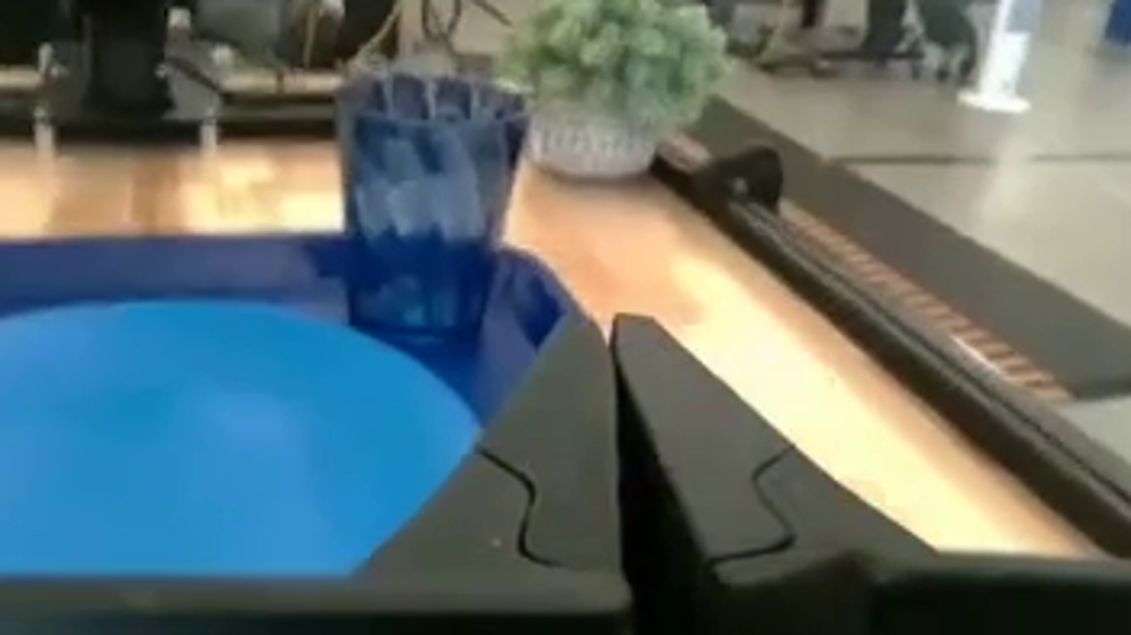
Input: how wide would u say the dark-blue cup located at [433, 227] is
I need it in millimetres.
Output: 70mm.
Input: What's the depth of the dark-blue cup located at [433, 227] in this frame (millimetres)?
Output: 450mm.
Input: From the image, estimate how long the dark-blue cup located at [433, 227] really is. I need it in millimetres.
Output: 118mm.
